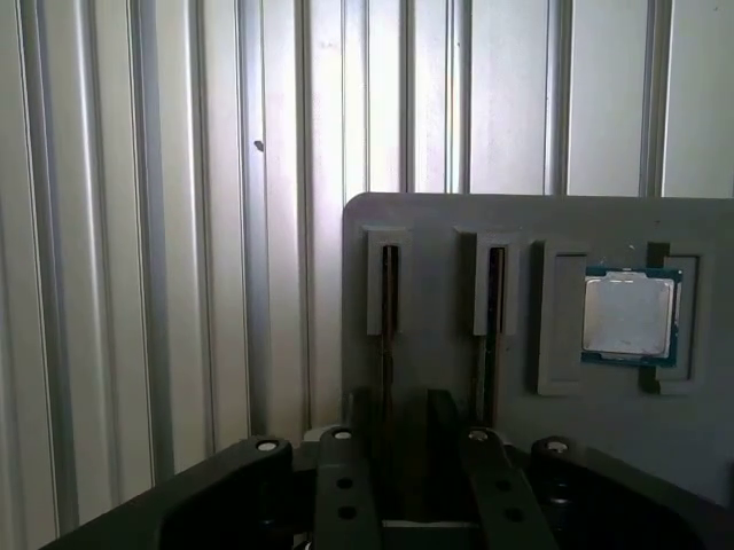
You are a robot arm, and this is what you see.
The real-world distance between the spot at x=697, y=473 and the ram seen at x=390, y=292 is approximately 15.1 centimeters.
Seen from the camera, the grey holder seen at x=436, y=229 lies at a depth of 17.0 centimeters.
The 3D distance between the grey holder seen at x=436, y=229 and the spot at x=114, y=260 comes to 12.6 centimeters.
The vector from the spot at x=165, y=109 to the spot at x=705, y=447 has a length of 25.4 centimeters.
